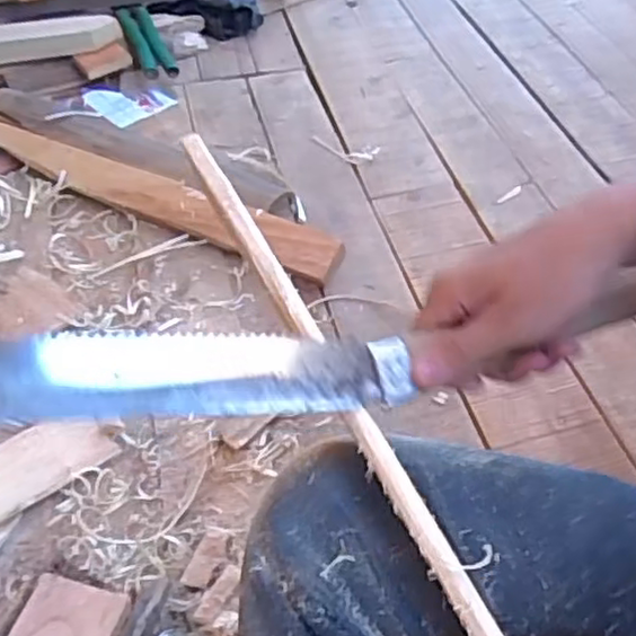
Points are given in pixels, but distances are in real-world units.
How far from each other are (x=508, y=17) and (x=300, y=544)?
1.103 m

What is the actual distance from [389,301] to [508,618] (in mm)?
446

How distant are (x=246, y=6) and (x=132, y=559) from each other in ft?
3.030

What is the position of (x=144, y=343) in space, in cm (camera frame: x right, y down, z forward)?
(-7.6, 1.1, 33.3)

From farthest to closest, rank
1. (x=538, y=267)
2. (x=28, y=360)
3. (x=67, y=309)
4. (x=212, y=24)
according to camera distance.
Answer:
(x=212, y=24), (x=67, y=309), (x=538, y=267), (x=28, y=360)

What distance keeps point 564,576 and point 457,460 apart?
79 mm

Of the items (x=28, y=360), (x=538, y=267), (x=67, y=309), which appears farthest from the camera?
(x=67, y=309)

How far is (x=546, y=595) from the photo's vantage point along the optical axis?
0.337 m

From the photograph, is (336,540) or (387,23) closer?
(336,540)

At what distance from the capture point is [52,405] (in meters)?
0.321

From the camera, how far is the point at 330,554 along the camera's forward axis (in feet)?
1.172

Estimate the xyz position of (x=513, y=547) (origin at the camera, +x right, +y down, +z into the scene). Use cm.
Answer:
(9.5, 11.1, 35.1)

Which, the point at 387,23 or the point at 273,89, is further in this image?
the point at 387,23

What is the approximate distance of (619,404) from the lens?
2.132 feet

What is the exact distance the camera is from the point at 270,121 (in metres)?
1.005

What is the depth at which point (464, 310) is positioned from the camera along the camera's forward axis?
0.368 m

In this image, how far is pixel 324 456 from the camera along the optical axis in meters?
0.389

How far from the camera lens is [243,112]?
1.030 meters

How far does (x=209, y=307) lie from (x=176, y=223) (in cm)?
11.8

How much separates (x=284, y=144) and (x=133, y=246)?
25.4cm

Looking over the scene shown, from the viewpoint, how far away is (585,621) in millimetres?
332

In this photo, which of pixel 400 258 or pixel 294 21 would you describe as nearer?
pixel 400 258

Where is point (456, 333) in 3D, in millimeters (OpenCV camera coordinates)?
(70, 8, 368)
